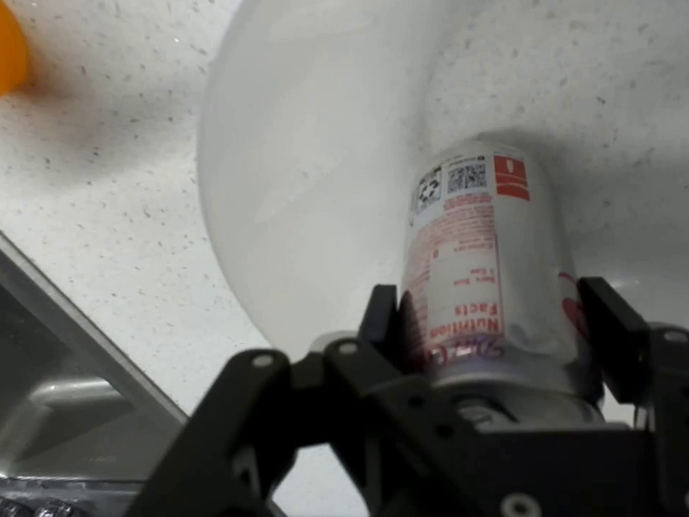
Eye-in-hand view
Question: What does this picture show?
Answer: A black gripper holds a silver drink can with red printing over a pale translucent round item on a speckled white countertop, with part of a metal sink and an orange object at the left edge.

Question: Please verify whether the lens is less than 60 mm from the silver can at (482, 236).
Answer: no

Question: closer one? the surface at (680, 259) / the surface at (246, 357)
Answer: the surface at (246, 357)

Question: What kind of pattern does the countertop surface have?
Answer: It is white with small grey speckles.

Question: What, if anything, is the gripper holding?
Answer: It is holding a silver can with red printing.

